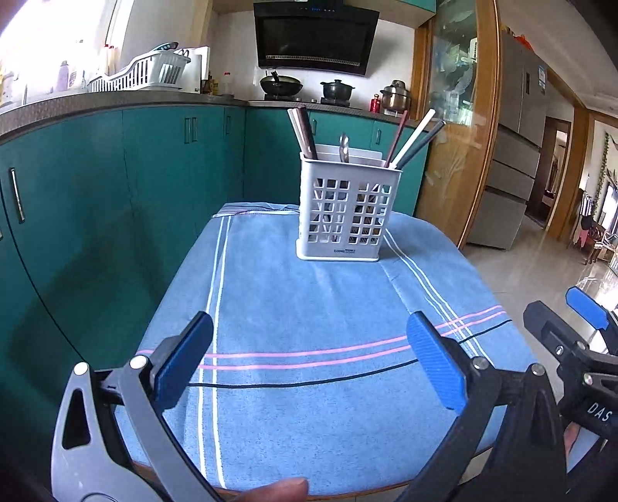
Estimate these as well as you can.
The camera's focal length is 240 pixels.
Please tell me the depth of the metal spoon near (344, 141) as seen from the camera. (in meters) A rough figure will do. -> It's 0.32 meters away.
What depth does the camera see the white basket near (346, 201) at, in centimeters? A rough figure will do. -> Roughly 33 centimeters.
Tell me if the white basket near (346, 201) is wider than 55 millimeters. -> Yes.
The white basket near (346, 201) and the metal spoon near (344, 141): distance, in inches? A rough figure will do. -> I'd say 3 inches.
